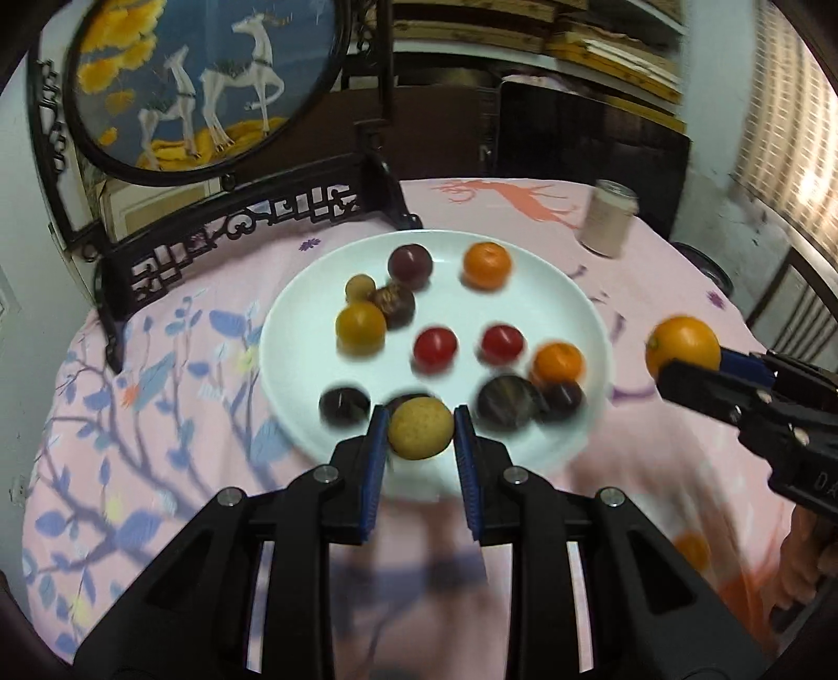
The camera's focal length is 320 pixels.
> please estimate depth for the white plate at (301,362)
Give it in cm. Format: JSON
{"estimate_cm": 22.1}
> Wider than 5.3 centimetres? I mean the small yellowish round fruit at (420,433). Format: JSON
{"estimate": false}
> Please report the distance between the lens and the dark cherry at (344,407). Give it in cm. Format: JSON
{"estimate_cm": 17.5}
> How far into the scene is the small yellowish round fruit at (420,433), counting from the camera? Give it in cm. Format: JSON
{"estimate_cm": 10.9}
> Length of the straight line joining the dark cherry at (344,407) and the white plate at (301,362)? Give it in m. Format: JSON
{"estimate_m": 0.066}
